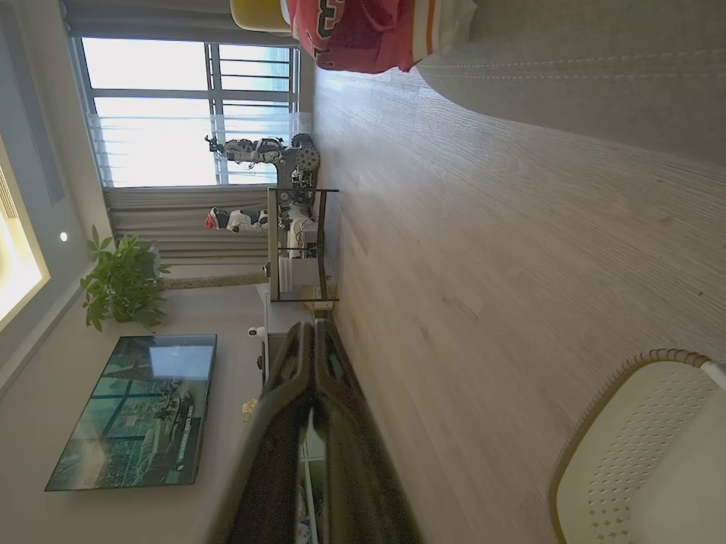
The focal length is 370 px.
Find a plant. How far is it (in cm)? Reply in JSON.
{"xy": [124, 285], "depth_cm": 364.4}
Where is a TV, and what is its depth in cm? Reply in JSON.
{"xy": [134, 444], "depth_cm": 241.9}
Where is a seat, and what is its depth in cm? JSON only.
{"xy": [675, 471], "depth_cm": 37.7}
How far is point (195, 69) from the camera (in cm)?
371.8
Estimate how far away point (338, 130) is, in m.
2.491
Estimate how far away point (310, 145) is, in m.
3.564
